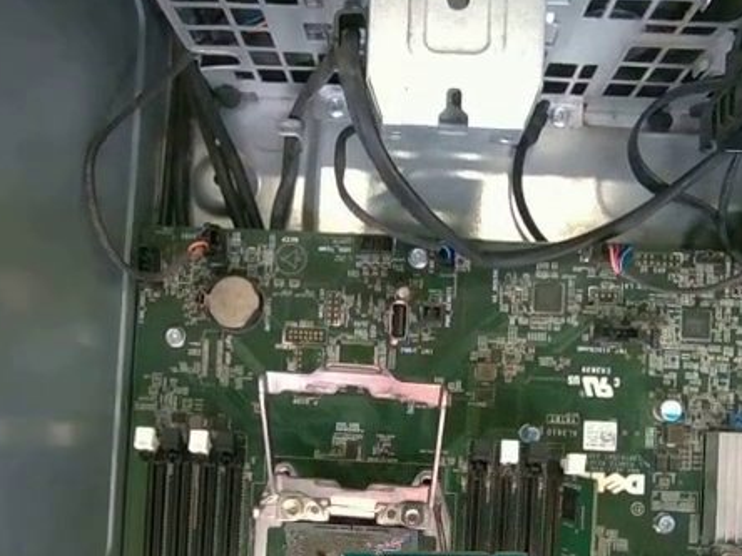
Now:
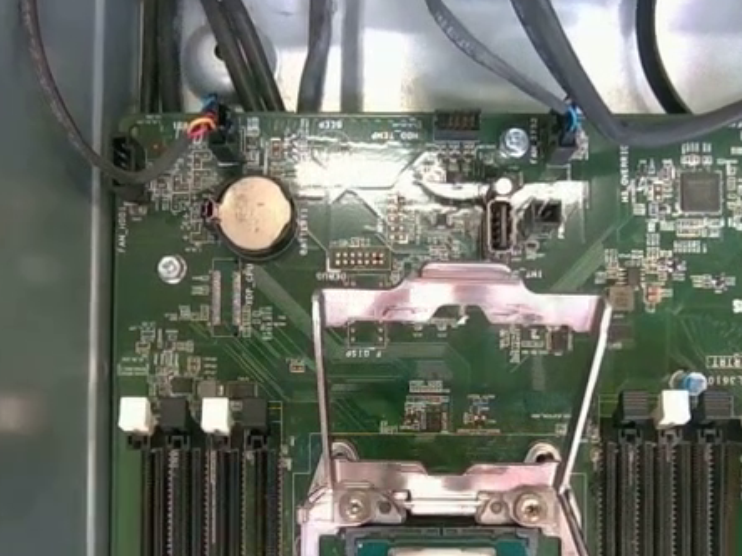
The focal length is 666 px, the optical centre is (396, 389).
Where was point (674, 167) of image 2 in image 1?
[530, 279]
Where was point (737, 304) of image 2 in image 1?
[571, 379]
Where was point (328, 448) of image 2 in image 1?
[272, 470]
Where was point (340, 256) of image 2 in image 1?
[292, 333]
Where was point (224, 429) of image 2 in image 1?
[204, 451]
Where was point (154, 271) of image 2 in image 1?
[163, 337]
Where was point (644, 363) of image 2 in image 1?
[502, 417]
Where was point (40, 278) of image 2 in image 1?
[87, 347]
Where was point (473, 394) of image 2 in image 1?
[380, 434]
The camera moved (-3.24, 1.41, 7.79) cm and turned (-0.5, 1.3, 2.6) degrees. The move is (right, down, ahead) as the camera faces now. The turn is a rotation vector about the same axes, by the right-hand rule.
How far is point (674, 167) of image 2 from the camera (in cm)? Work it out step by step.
Match in image 1: (530, 279)
Lens distortion: small
With the camera's turn undone = (530, 279) rotated by (0.5, -1.3, -2.6) degrees = (509, 268)
Shift in x = 509 − 674 = -165 px
Pixels from centre = 509 − 396 = 113 px
Depth = (focal length × move right − pixels from centre × move ahead) ÷ shift = (666 × (-3.24) − 113 × 7.79) ÷ (-165) = (-2157.84 − 880.27) ÷ (-165) = -3038.11 ÷ (-165) = 18.4 cm
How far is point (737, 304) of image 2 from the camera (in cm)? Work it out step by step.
Match in image 1: (571, 379)
Lens distortion: small
With the camera's turn undone = (571, 379) rotated by (0.5, -1.3, -2.6) degrees = (554, 366)
Shift in x = 554 − 737 = -183 px
Pixels from centre = 554 − 396 = 158 px
Depth = (focal length × move right − pixels from centre × move ahead) ÷ shift = (666 × (-3.24) − 158 × 7.79) ÷ (-183) = (-2157.84 − 1230.82) ÷ (-183) = -3388.66 ÷ (-183) = 18.5 cm
